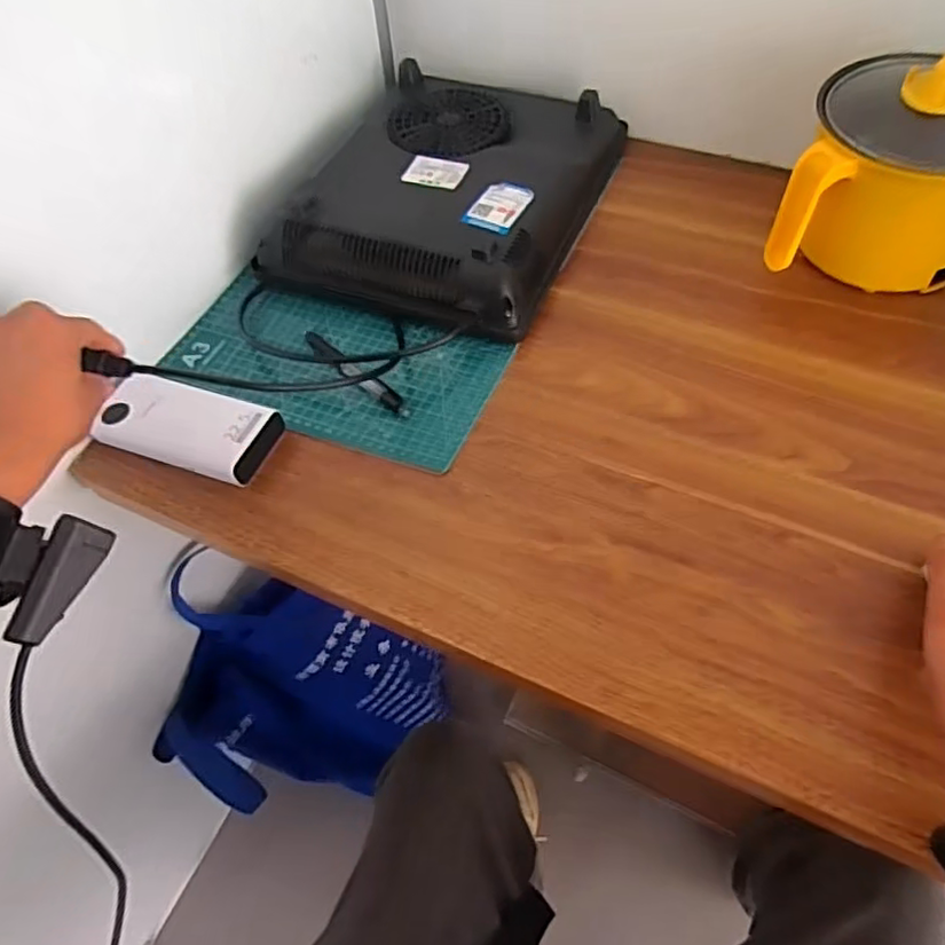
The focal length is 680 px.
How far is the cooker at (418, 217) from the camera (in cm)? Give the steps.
Edge pixels: (254, 270), (626, 124)
Actual size: about 40.2 cm
Apparent size = sqrt((626 - 254)^2 + (270 - 124)^2) = 400 px
Distance from the camera = focal length * actual size / apparent size = 680 * 40.2 / 400 = 68.3 cm
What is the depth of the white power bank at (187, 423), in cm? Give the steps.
Edge pixels: (105, 401), (271, 451)
Actual size: about 14.0 cm
Apparent size = sqrt((271 - 105)^2 + (451 - 401)^2) = 173 px
Distance from the camera = focal length * actual size / apparent size = 680 * 14.0 / 173 = 55.0 cm
